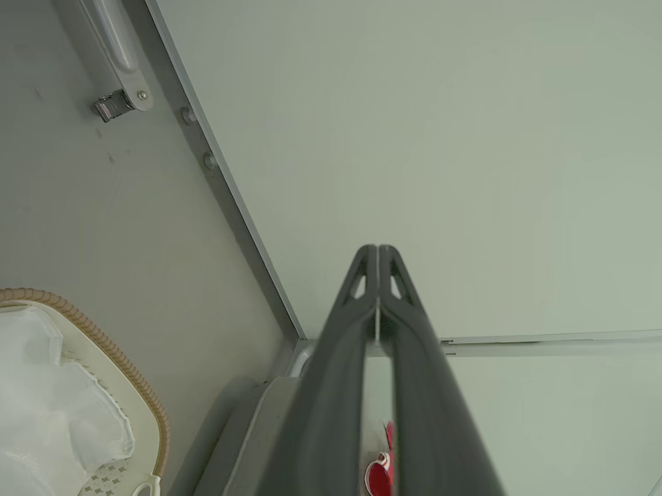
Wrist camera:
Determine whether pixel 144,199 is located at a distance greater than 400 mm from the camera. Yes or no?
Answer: Yes.
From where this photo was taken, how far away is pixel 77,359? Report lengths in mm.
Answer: It's roughly 387 mm from the lens.
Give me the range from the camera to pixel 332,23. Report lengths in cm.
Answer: 51.5 cm.
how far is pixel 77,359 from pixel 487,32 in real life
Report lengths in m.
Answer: Close to 0.679 m.
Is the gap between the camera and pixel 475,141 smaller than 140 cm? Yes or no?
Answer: Yes.
